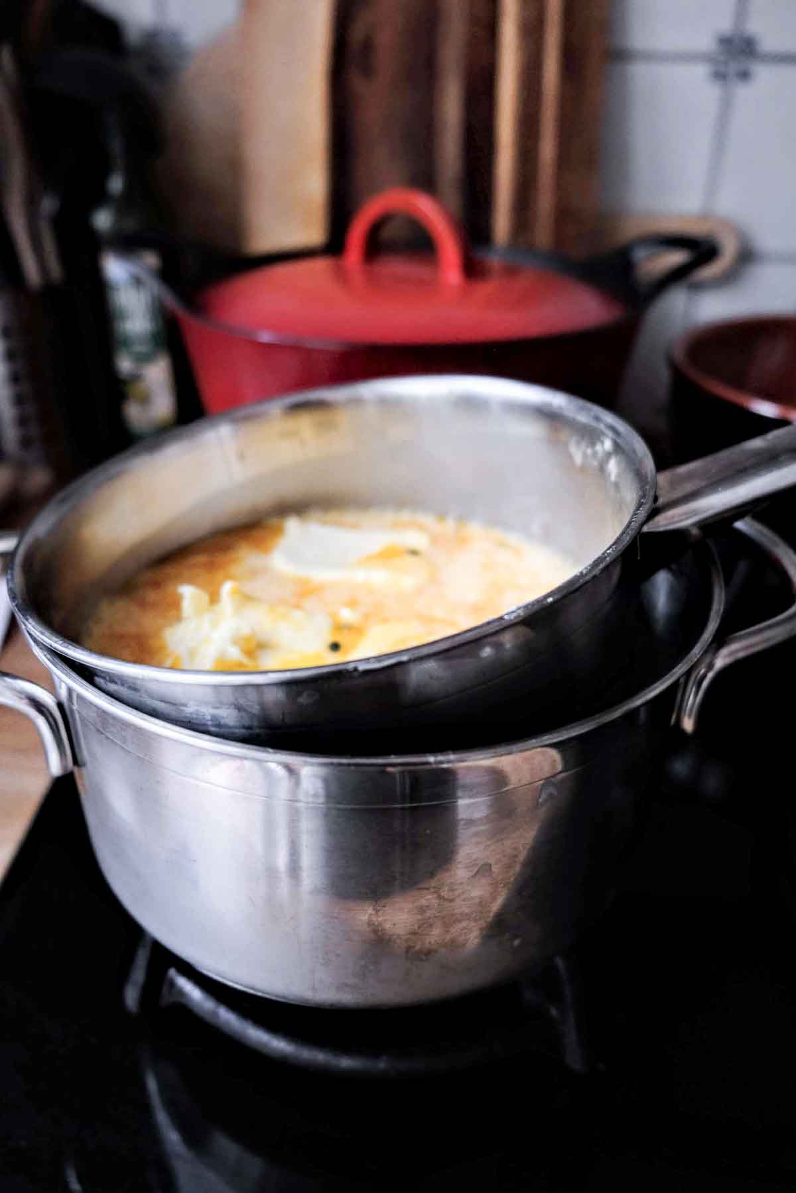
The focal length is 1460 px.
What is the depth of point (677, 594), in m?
0.536
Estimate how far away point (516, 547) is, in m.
0.632
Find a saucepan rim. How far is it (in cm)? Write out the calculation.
Pixel: (406, 760)
Edges: (53, 674), (712, 641)
Size in the image = √((712 − 53)² + (674 − 641)²) = 660 px
Actual size ≈ 19.7 cm
Depth = focal length × actual size / size in the image = 1460 × 19.7 / 660 = 43.6 cm
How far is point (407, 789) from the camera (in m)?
0.436
